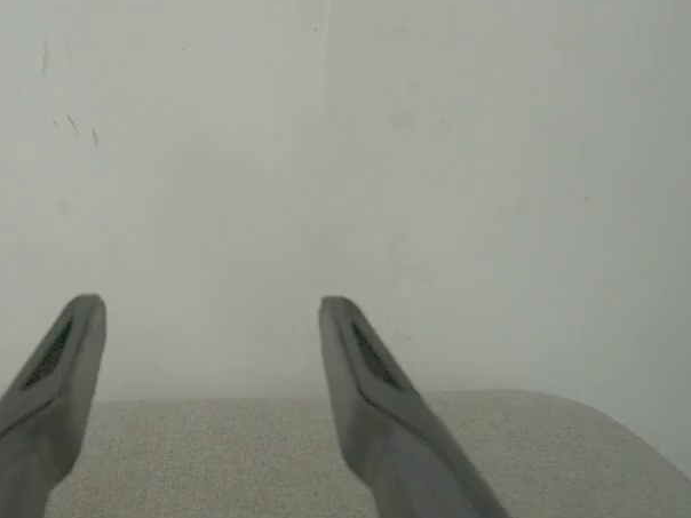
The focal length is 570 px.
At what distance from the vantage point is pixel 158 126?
1.480ft

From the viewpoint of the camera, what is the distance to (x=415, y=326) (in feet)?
1.888

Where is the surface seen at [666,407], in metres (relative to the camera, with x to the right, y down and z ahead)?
(0.330, 0.156, 0.678)

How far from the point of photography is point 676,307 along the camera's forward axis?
631mm

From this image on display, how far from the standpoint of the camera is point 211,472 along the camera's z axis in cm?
35.0

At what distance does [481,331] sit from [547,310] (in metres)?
0.066

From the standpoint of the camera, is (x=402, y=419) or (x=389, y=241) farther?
(x=389, y=241)

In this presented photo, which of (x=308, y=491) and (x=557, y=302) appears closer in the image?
(x=308, y=491)

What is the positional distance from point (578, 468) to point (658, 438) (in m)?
0.332

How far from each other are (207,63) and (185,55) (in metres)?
0.019

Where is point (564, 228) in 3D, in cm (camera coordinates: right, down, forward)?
(19.5, -2.8, 56.9)

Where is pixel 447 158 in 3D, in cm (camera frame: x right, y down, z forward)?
(8.6, -8.7, 51.9)

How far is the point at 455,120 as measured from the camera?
0.508 meters

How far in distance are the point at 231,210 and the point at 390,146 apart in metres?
0.148

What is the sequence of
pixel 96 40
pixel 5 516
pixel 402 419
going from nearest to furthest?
pixel 5 516 → pixel 402 419 → pixel 96 40

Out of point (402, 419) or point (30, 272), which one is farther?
point (30, 272)

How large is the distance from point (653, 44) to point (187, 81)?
1.277ft

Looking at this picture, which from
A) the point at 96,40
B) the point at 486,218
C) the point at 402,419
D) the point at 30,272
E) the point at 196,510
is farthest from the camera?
the point at 486,218

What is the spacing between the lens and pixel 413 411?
0.088m

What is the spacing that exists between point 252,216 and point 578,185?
0.958 feet

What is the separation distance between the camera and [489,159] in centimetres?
52.8

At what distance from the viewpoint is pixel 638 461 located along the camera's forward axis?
43.9cm

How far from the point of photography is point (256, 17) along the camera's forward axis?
0.439 metres
